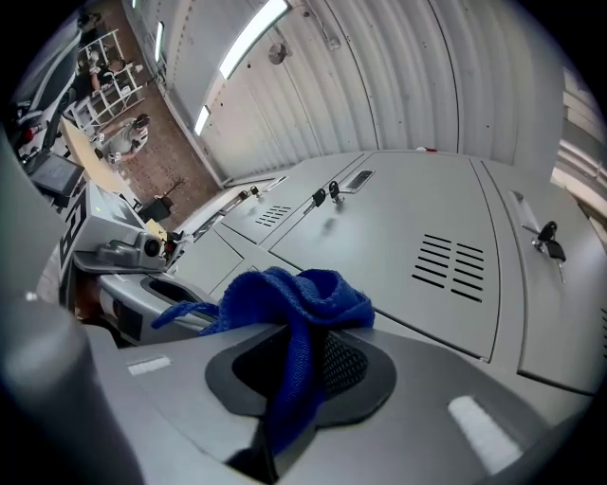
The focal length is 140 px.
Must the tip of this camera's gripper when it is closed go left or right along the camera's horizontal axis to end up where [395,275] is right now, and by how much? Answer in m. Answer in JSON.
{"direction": "right", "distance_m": 0.089}

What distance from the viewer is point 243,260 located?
0.22 meters

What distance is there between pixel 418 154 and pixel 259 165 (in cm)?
297.2

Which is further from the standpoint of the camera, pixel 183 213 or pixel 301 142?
pixel 183 213

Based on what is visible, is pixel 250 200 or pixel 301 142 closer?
pixel 250 200

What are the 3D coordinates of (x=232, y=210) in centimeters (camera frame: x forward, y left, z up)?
(43.4, 23.3, 11.0)

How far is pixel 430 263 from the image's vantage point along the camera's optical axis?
107mm

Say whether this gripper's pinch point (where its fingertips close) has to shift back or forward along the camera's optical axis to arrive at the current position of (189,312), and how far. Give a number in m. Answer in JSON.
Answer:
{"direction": "back", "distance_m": 0.036}

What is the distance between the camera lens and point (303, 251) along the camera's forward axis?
0.592ft

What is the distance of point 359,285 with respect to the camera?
0.12 metres

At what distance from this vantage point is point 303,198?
0.962ft

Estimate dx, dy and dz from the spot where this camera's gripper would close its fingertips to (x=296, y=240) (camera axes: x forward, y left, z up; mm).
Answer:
(96, 4, 59)

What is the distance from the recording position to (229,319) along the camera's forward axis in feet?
0.28

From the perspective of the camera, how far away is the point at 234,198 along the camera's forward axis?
3.55 metres

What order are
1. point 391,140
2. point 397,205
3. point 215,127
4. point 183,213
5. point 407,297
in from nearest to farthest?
point 407,297
point 397,205
point 391,140
point 215,127
point 183,213

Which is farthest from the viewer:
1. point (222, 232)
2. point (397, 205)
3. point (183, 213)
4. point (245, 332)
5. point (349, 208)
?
point (183, 213)

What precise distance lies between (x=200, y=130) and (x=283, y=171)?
2.43 meters

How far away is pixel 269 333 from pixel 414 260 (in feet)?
0.45

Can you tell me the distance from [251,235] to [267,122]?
7.605 ft

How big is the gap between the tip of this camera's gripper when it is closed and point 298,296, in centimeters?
2.3

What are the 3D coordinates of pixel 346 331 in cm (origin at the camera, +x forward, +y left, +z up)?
(7.9, -2.6, -5.4)

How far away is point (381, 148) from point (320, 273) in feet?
5.26

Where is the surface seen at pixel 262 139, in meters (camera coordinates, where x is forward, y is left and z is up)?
(2.021, 0.693, 1.742)

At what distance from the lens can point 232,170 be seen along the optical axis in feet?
11.25

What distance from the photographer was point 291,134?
1.65 m

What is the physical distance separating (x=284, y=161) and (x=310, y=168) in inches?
80.88

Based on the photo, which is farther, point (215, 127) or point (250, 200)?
point (215, 127)
